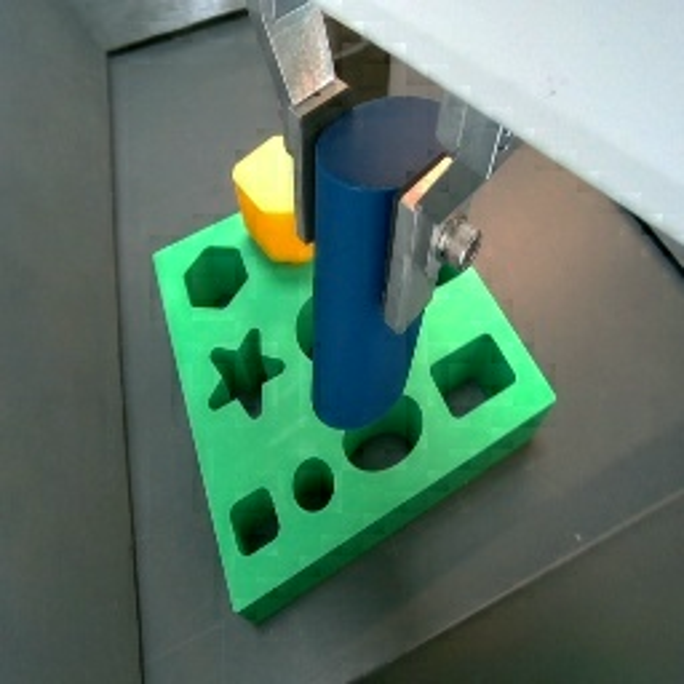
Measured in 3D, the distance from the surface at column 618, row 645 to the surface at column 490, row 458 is 4.9 inches.
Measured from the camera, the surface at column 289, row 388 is 11.6 inches away.
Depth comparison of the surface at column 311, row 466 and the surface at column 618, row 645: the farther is the surface at column 311, row 466.
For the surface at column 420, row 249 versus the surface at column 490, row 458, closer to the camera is the surface at column 420, row 249.
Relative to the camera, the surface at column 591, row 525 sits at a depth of 11.6 inches.
